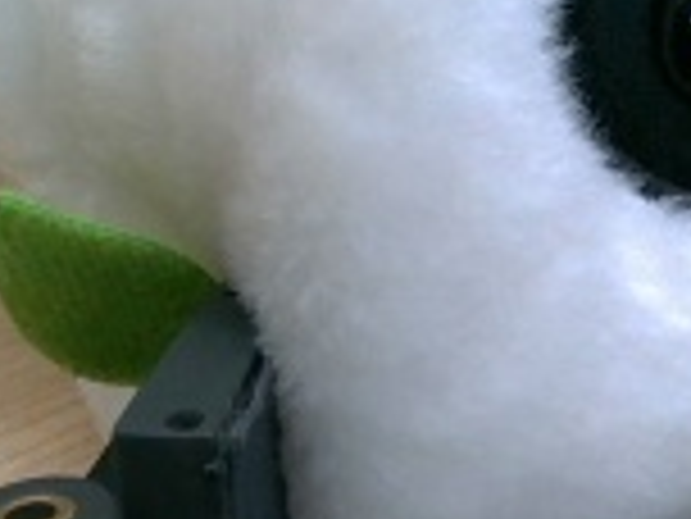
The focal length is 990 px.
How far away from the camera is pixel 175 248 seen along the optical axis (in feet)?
0.334

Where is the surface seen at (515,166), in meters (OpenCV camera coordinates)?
(0.015, -0.008, 0.084)

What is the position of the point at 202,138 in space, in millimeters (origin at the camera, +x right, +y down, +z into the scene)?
(-14, -12, 99)

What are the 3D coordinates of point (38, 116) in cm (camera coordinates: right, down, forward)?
(-3.3, -1.5, 11.4)

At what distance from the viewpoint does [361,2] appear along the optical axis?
8.6cm

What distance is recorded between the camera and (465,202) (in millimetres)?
85

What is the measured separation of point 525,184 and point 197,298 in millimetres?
34

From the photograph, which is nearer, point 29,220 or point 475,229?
point 475,229

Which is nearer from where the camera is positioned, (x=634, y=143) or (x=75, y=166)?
(x=634, y=143)

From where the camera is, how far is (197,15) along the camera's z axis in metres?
0.096

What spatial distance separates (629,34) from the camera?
0.085m

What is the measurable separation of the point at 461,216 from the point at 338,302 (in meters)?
0.014

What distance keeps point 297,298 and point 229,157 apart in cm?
1.9

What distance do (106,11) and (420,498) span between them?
0.057 meters

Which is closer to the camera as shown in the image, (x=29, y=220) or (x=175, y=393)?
(x=175, y=393)

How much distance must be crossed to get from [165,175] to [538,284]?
0.042m

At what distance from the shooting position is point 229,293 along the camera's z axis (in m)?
0.095

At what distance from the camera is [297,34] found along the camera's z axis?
0.293 feet

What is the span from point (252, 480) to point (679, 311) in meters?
0.040

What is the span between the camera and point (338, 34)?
87 mm

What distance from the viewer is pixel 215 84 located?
0.096 metres
